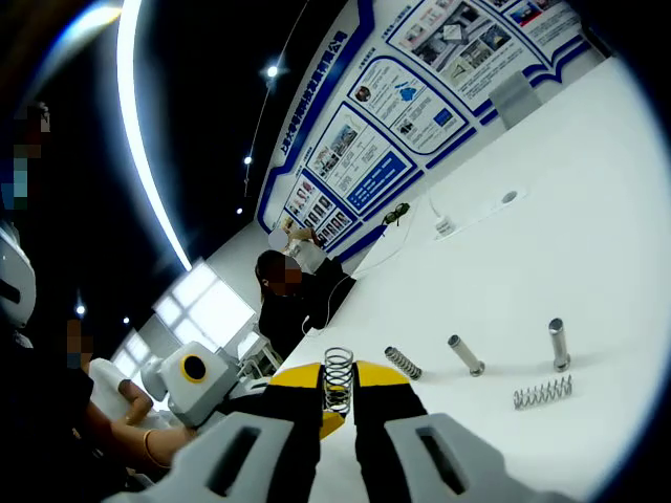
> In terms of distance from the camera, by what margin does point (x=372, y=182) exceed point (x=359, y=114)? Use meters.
0.58 m.
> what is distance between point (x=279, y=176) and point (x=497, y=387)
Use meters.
3.80 m.
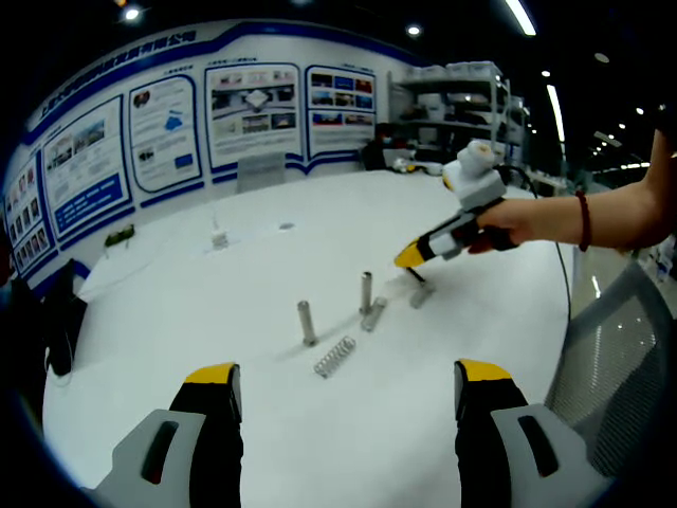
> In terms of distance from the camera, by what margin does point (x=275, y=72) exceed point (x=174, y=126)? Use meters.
0.27 m.
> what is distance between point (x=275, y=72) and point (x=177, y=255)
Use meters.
2.17 m.
